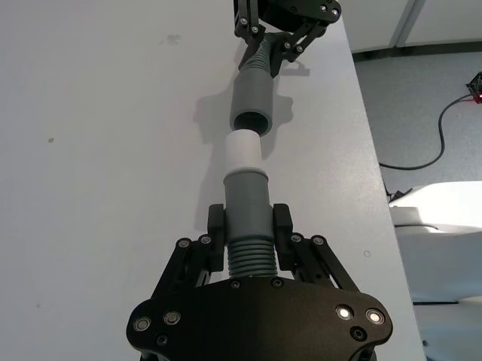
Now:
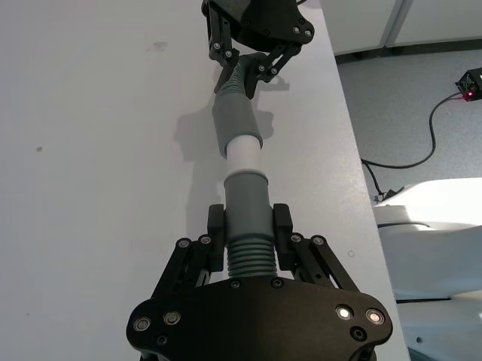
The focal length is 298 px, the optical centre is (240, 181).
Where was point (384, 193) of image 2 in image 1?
[392, 194]
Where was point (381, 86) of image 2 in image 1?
[390, 86]
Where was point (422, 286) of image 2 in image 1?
[430, 289]
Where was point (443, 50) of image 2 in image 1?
[454, 50]
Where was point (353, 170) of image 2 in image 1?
[370, 167]
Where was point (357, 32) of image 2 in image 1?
[367, 31]
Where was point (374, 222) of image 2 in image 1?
[391, 222]
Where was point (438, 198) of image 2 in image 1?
[448, 200]
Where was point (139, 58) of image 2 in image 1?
[153, 50]
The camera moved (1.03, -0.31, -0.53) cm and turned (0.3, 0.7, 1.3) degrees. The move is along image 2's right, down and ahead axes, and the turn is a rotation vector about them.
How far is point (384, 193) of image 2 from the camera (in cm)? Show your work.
In image 1: (392, 194)
Lens distortion: small
Corrected for the turn = (392, 194) rotated by (-0.3, -0.7, -1.3) degrees = (388, 192)
Parallax in x = 388 − 384 = 4 px, too small to triangulate
Estimated depth ≈ 122.5 cm
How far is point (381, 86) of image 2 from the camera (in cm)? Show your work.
In image 1: (390, 86)
Lens distortion: small
Corrected for the turn = (390, 86) rotated by (-0.3, -0.7, -1.3) degrees = (383, 85)
Parallax in x = 383 − 381 = 2 px, too small to triangulate
Estimated depth ≈ 143.7 cm
